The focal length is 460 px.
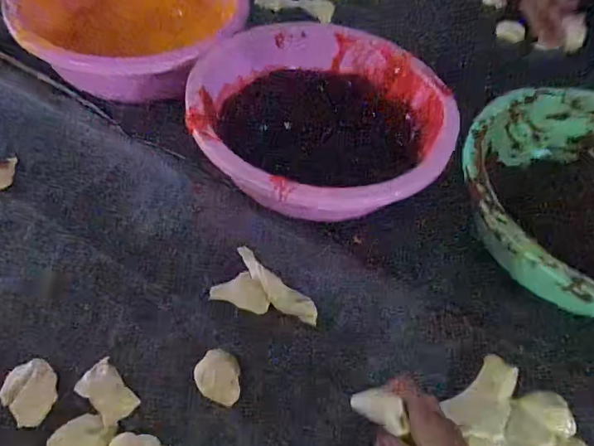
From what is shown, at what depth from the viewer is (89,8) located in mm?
828

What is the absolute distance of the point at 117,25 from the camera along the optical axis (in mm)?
851

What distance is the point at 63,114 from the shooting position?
0.747 metres

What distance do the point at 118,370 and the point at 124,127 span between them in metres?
0.396

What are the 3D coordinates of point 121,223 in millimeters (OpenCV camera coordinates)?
(-240, 1, 633)

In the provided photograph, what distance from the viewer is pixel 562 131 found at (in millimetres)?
700

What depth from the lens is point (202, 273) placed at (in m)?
0.586

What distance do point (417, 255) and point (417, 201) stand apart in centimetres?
6.9

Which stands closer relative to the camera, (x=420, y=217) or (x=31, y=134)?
(x=420, y=217)

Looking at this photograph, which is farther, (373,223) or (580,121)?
(580,121)

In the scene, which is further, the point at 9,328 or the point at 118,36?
the point at 118,36

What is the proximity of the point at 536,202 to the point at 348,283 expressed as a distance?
1.217 ft

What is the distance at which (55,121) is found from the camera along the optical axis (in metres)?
0.739

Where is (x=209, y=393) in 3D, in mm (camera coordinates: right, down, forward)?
(-92, 179, 486)

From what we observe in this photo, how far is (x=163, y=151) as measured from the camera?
2.351 ft

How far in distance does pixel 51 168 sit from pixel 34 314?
239 millimetres

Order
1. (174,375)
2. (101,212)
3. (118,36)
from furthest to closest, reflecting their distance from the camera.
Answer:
(118,36) > (101,212) > (174,375)

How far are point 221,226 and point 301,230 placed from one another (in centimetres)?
11.0

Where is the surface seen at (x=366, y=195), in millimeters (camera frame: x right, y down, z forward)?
(93, -37, 616)

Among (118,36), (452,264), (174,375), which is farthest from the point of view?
(118,36)

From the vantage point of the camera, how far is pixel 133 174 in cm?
68.9

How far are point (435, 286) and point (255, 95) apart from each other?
40.6 centimetres

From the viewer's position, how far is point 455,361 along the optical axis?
1.751 ft
